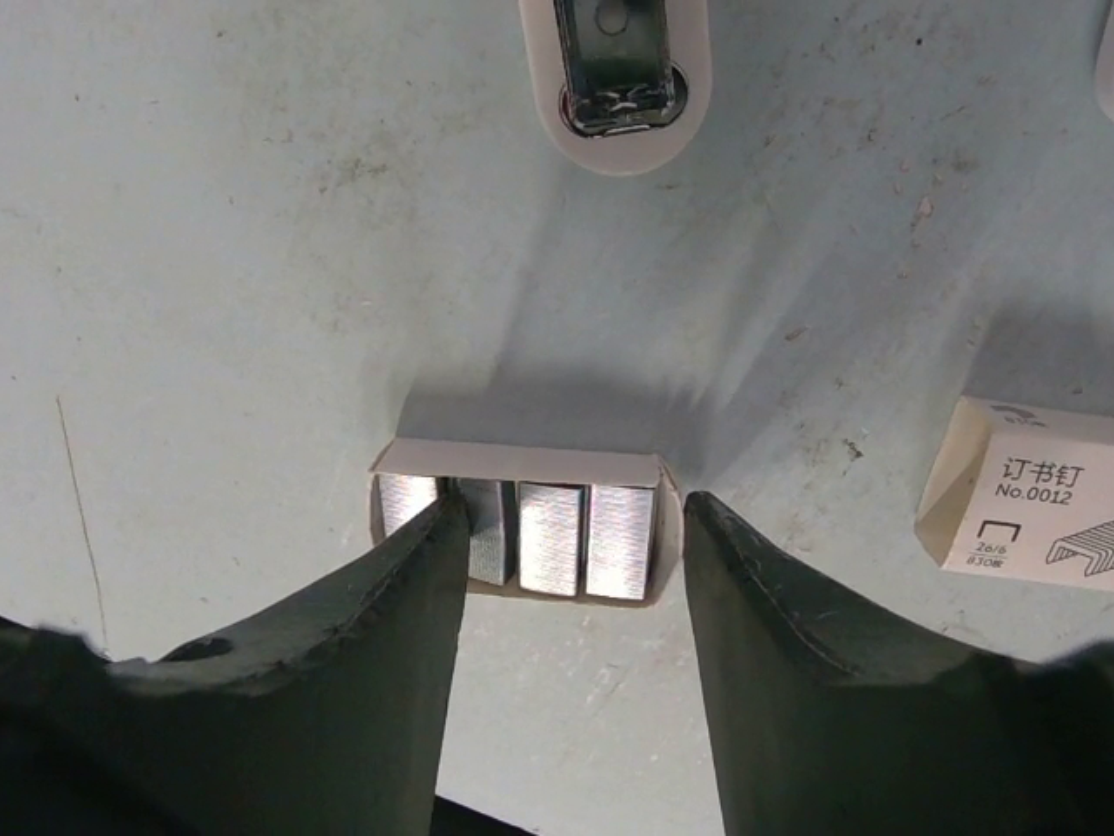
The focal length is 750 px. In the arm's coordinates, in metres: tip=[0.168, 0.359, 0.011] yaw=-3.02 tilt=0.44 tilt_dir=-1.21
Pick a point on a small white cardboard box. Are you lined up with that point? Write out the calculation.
Small white cardboard box: pixel (1076, 500)
Where the gripper would land: (569, 508)
Gap right in the image ~ 0.090 m
Gap up in the image ~ 0.011 m
Image right, in the arm's axes = (cos(yaw), sin(yaw)) = (cos(-3.02), sin(-3.02)) = (-0.993, -0.121)
Image up, in the arm's axes = (-sin(yaw), cos(yaw)) = (0.121, -0.993)
Move = gap right * image right + gap up * image up = 0.090 * (-0.993, -0.121) + 0.011 * (0.121, -0.993) = (-0.088, -0.022) m
Target = tip + move = (0.168, 0.359) + (-0.088, -0.022) = (0.080, 0.337) m
Length of the move = sqrt((-0.088)**2 + (-0.022)**2) = 0.091 m
Lined up (within 0.02 m)? 0.091 >= 0.02, so no
